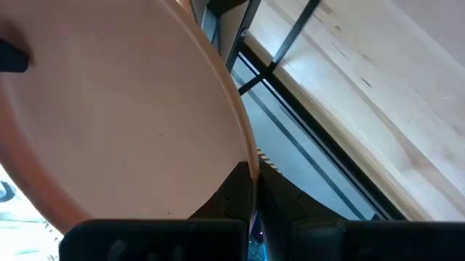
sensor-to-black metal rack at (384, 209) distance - 14 inches
